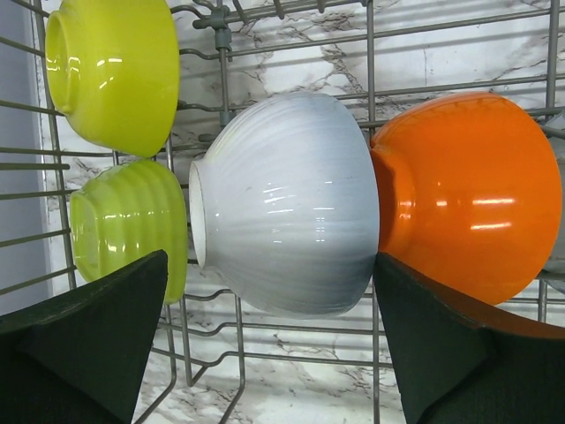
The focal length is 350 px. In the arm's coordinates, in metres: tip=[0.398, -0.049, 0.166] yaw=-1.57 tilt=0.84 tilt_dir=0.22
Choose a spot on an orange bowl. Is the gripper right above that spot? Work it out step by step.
Orange bowl: at (468, 171)
Spot straight below the gripper: (269, 260)
Offset right in the image ≈ 0.083 m
Offset up in the image ≈ 0.038 m
Image right, in the arm's axes = (cos(yaw), sin(yaw)) = (cos(-1.57), sin(-1.57)) = (0.001, -1.000)
Image up, in the arm's axes = (-sin(yaw), cos(yaw)) = (1.000, 0.001)
Move = offset right × image right + offset up × image up = 0.083 × (0.001, -1.000) + 0.038 × (1.000, 0.001) = (0.038, -0.083) m
Goal = tip + move = (0.398, -0.049) + (0.038, -0.083) = (0.436, -0.132) m
Distance to move = √(0.038² + (-0.083)²) = 0.091 m
Lined up (within 0.02 m)? 0.091 ≥ 0.02, so no
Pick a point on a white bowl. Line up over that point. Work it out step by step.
White bowl: at (283, 194)
Spot straight below the gripper: (269, 260)
Offset right in the image ≈ 0.009 m
Offset up in the image ≈ 0.028 m
Image right, in the arm's axes = (cos(yaw), sin(yaw)) = (cos(-1.57), sin(-1.57)) = (0.001, -1.000)
Image up, in the arm's axes = (-sin(yaw), cos(yaw)) = (1.000, 0.001)
Move = offset right × image right + offset up × image up = 0.009 × (0.001, -1.000) + 0.028 × (1.000, 0.001) = (0.028, -0.009) m
Goal = tip + move = (0.398, -0.049) + (0.028, -0.009) = (0.426, -0.058) m
Distance to move = √(0.028² + (-0.009)²) = 0.029 m
Already lined up (within 0.02 m)? 0.029 ≥ 0.02, so no
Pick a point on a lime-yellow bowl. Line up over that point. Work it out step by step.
Lime-yellow bowl: at (110, 49)
Spot straight below the gripper: (269, 260)
Offset right in the image ≈ -0.099 m
Offset up in the image ≈ 0.109 m
Image right, in the arm's axes = (cos(yaw), sin(yaw)) = (cos(-1.57), sin(-1.57)) = (0.001, -1.000)
Image up, in the arm's axes = (-sin(yaw), cos(yaw)) = (1.000, 0.001)
Move = offset right × image right + offset up × image up = -0.099 × (0.001, -1.000) + 0.109 × (1.000, 0.001) = (0.109, 0.099) m
Goal = tip + move = (0.398, -0.049) + (0.109, 0.099) = (0.507, 0.050) m
Distance to move = √(0.109² + 0.099²) = 0.147 m
Already lined up (within 0.02 m)? 0.147 ≥ 0.02, so no
